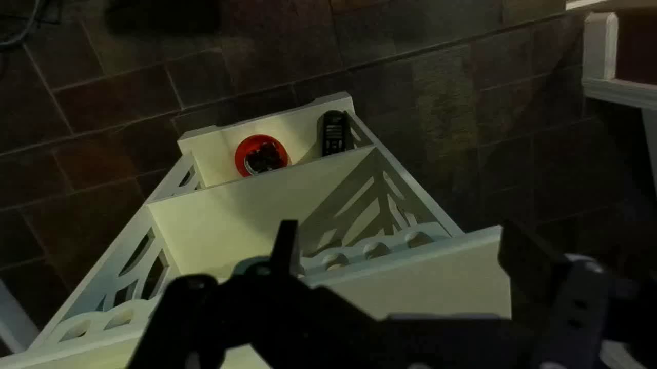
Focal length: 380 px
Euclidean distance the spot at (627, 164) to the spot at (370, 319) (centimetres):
138.2
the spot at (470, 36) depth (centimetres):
96.0
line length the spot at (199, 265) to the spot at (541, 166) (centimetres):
98.8
